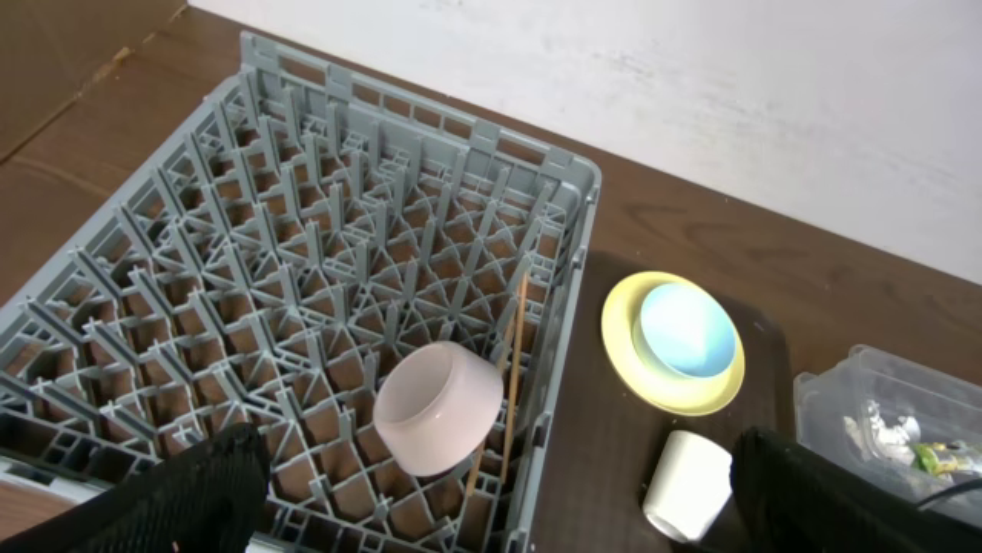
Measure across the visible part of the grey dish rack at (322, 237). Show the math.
Physical span ≈ 48.9 cm
Edge pixels: (76, 235), (560, 378)
Span in pixels = √((560 − 76)² + (378 − 235)²) = 505 px
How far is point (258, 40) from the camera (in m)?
0.606
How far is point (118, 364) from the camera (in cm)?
46.2
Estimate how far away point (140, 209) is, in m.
0.533
